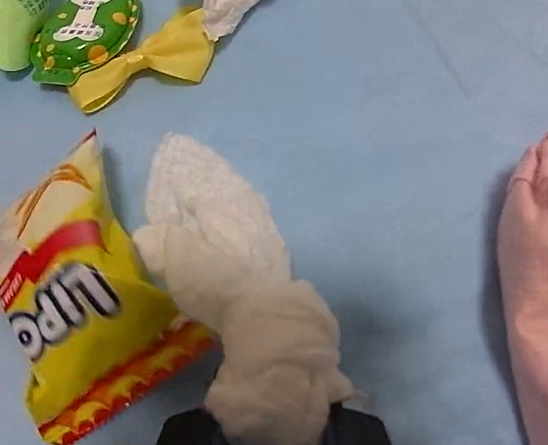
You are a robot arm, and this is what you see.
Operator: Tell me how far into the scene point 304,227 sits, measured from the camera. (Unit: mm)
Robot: 140 mm.
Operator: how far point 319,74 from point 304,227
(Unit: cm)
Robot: 6.3 cm.
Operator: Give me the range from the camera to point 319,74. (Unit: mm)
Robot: 161 mm.
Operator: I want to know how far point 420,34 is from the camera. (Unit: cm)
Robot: 17.2 cm.
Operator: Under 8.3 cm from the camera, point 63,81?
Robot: No.
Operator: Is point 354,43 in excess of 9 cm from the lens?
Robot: Yes.
